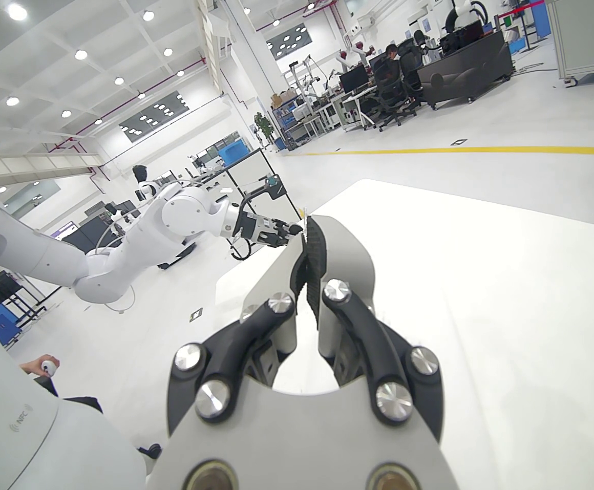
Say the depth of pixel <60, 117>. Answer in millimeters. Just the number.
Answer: 5203
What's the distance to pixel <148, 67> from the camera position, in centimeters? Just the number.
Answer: 556.3
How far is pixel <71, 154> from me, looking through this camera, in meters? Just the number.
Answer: 5.796
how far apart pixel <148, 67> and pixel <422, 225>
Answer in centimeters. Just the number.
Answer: 777.2
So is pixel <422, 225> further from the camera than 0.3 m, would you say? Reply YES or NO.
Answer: YES
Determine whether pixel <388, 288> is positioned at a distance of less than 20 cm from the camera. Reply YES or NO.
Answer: NO
